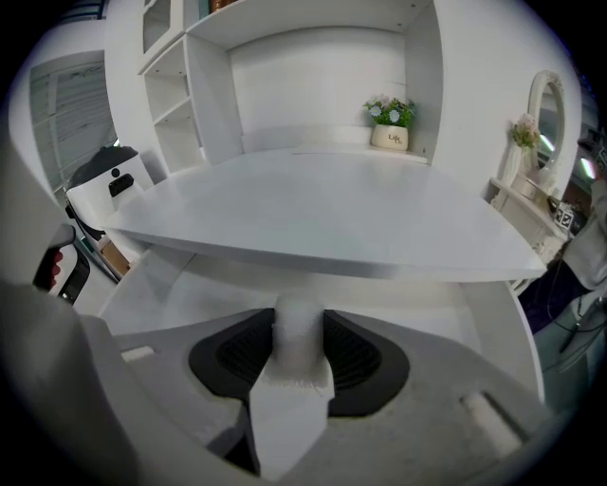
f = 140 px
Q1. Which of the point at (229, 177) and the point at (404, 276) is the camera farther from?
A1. the point at (229, 177)

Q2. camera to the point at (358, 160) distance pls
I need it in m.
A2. approximately 0.270m

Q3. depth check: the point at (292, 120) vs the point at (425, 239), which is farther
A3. the point at (292, 120)

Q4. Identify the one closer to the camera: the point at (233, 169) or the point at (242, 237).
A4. the point at (242, 237)

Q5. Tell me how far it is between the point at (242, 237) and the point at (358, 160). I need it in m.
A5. approximately 0.292m

